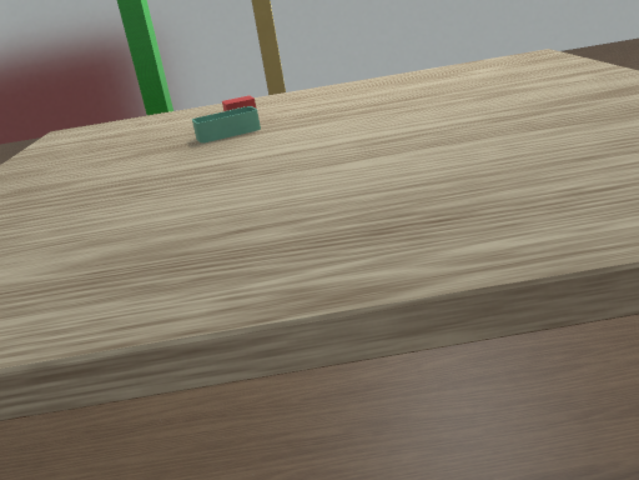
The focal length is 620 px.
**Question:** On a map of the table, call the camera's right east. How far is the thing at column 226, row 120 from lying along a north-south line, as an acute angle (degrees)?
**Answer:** 72

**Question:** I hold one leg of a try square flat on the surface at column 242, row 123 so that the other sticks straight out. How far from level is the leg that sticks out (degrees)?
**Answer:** 0

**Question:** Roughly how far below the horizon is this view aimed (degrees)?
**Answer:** 23

